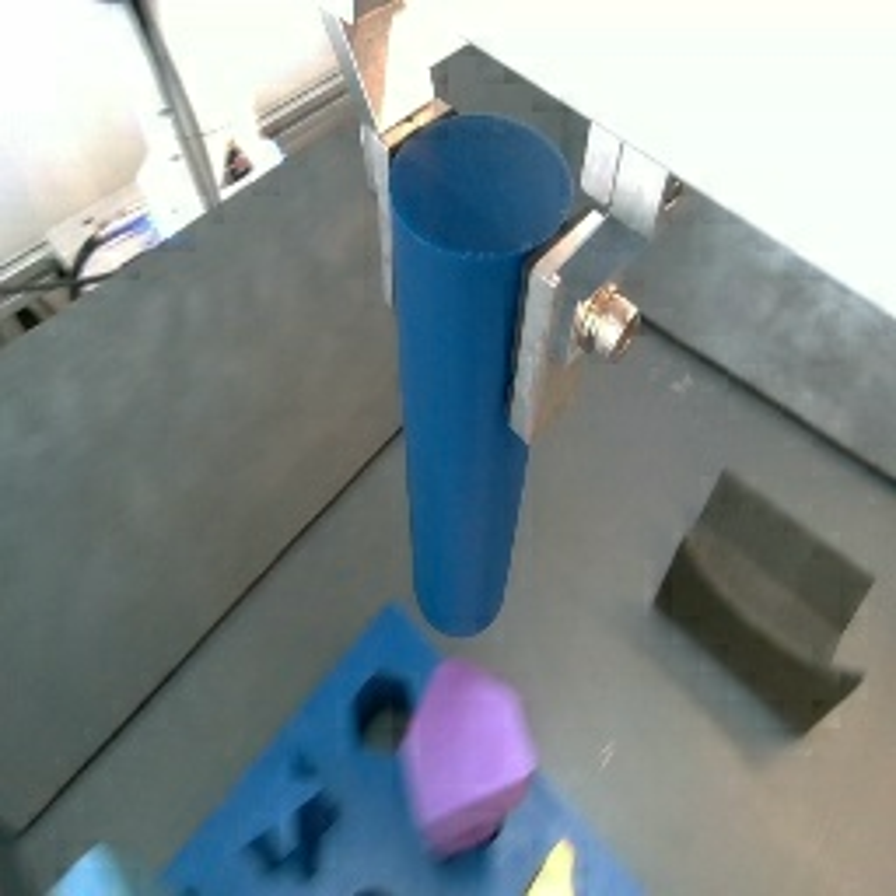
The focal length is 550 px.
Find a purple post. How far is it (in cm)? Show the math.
Pixel: (467, 761)
Endpoints: (407, 735), (522, 793)
Size in pixels = √((522 − 407)² + (793 − 735)²) = 129 px
Physical size ≈ 5.5 cm
Depth = focal length × physical size ÷ size in pixels = 550 × 5.5 ÷ 129 = 23.4 cm
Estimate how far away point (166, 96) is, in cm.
50.2
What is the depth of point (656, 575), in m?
0.46
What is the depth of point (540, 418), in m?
0.13
